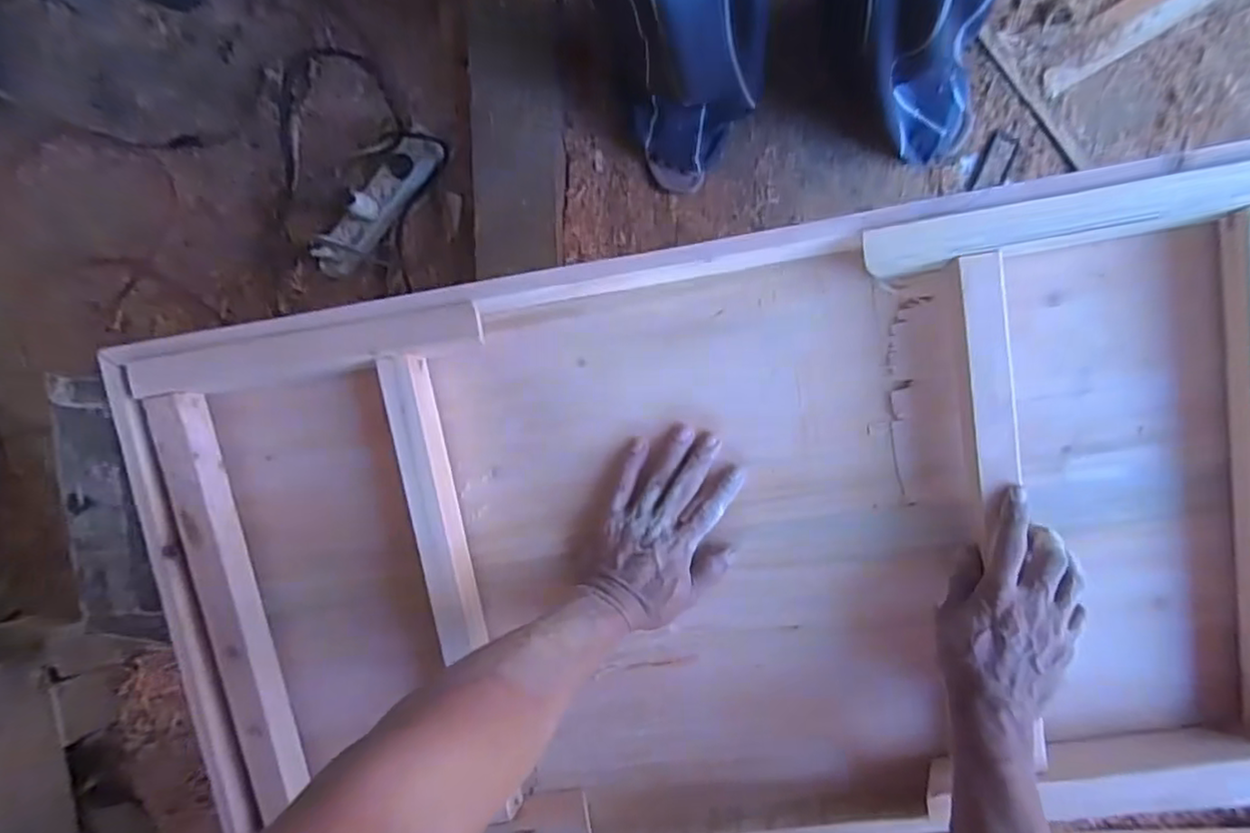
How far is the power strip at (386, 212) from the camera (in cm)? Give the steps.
Edges: (430, 134), (324, 275)
Actual size ~ 26.6 cm
Size in the image = sqrt((430 - 324)**2 + (275 - 134)**2) = 176 px
Focal length ~ 630 px
Depth = focal length * actual size / size in the image = 630 * 26.6 / 176 = 95.2 cm
